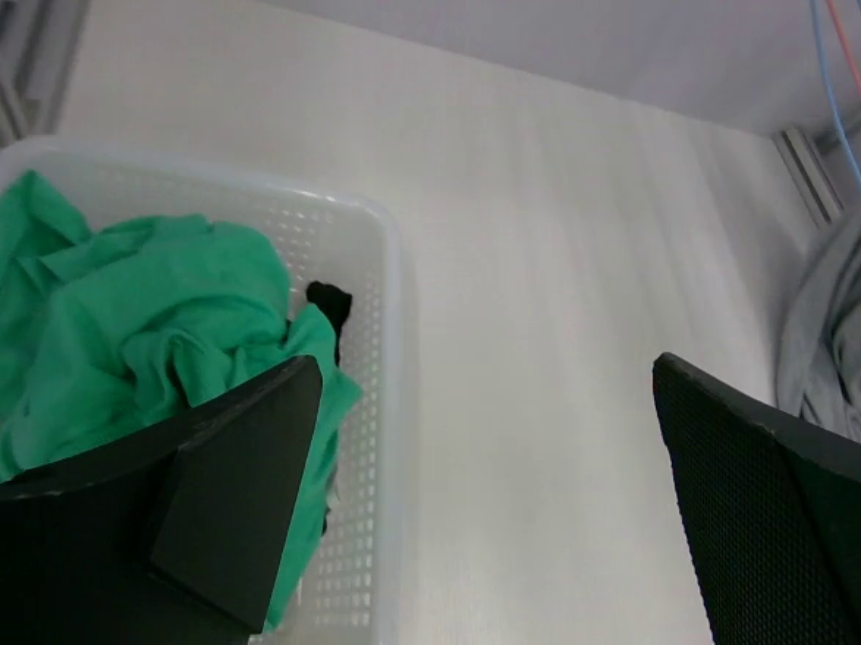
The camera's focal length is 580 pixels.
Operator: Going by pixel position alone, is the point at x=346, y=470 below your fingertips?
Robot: Yes.
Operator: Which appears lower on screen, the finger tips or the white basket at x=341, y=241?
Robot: The finger tips.
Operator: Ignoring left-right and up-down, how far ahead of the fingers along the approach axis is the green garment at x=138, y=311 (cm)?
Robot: About 11.0 cm.
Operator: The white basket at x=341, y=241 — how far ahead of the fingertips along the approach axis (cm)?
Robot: About 24.7 cm.
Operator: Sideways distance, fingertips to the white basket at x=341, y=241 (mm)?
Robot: 113 mm left.
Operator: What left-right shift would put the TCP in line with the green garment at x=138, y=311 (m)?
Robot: 0.188 m left.
